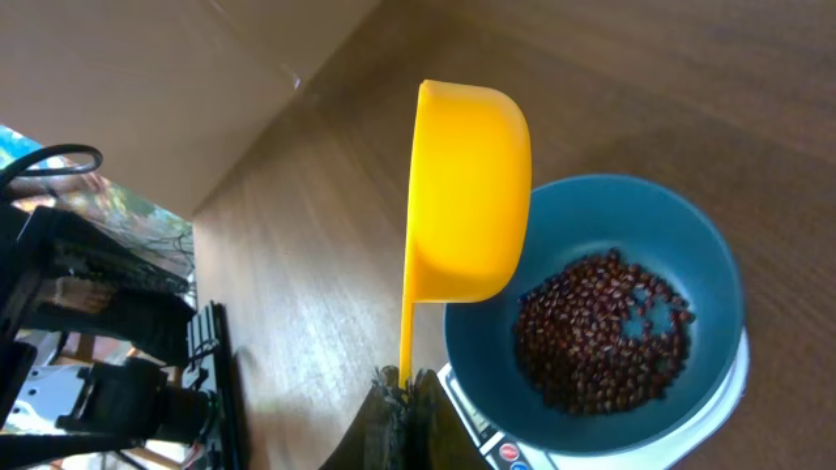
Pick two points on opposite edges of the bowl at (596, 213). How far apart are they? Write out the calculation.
Physical size ≈ 16.0 cm
Edges: (514, 436), (691, 203)
Size in the image = √((691 - 514)² + (436 - 203)²) = 293 px
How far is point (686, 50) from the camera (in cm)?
39.4
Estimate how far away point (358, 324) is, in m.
0.486
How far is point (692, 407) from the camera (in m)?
0.189
